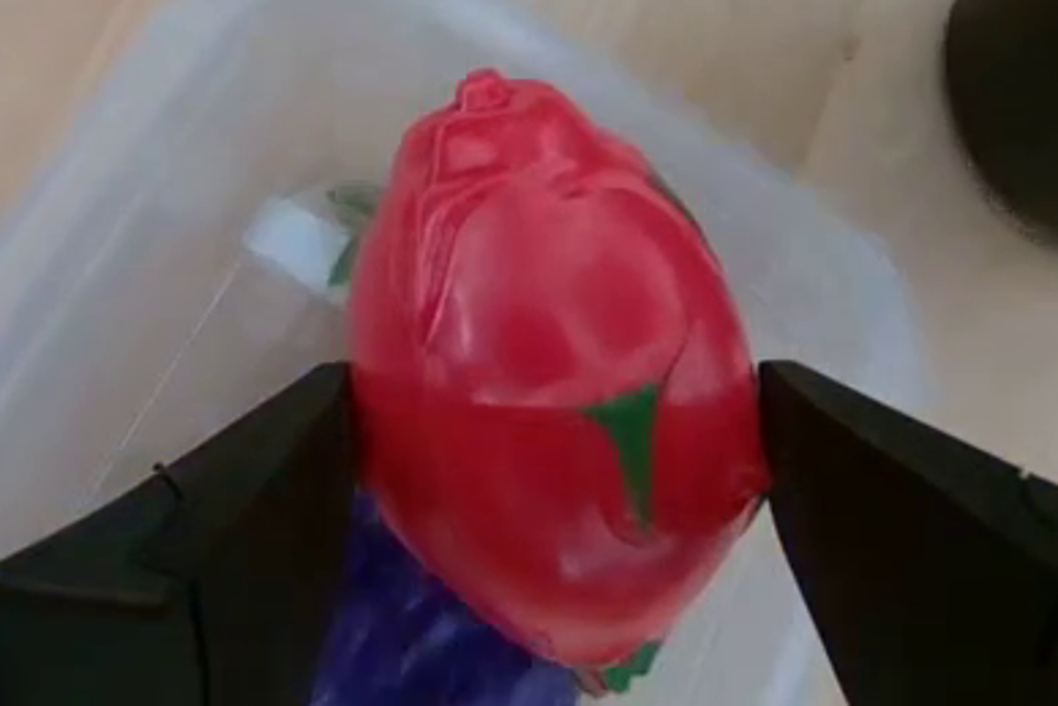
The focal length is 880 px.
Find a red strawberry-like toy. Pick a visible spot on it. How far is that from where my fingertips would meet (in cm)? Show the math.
Where the fingertips would meet: at (552, 396), depth ≈ 10.9 cm
Red strawberry-like toy: at (546, 404), depth ≈ 8.2 cm
Forward = object depth - fingertip depth = 8.2 - 10.9 = -2.7 cm
Right of the fingertips ≈ -0.3 cm
Down from the fingertips ≈ -0.4 cm
Straight-line distance = sqrt(forward^2 + right^2 + down^2) = sqrt((-2.7)^2 + (-0.3)^2 + (-0.4)^2) = 2.7 cm
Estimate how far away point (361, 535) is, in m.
0.110
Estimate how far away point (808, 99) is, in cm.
19.7
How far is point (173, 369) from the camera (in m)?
0.158
